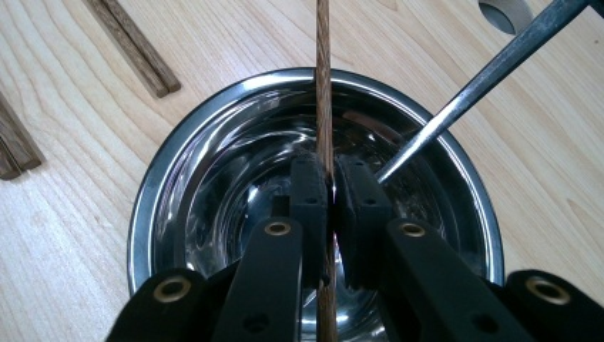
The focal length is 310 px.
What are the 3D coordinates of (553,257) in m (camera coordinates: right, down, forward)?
(0.153, 0.053, 0.187)

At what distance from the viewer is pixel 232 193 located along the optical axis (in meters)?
0.127

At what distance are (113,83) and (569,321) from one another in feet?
0.657

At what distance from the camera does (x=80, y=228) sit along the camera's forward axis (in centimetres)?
14.2

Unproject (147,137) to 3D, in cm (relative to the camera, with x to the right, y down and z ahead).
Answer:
(-8.0, -1.7, 16.1)

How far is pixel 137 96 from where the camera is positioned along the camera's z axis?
16.7cm

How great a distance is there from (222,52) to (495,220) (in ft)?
0.550

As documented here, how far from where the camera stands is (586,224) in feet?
0.654

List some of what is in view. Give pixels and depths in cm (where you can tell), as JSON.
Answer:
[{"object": "chopstick", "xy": [324, 70]}, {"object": "bowl", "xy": [214, 134], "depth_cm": 11.8}]

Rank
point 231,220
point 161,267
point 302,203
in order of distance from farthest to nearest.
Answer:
point 231,220
point 161,267
point 302,203

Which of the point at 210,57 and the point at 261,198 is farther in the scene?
the point at 210,57

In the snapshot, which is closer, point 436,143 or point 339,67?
point 436,143

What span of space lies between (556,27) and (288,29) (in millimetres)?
140

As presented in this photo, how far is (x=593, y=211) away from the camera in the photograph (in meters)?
0.204

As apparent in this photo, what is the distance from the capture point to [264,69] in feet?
0.617

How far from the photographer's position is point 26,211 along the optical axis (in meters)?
0.140

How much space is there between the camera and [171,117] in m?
0.167
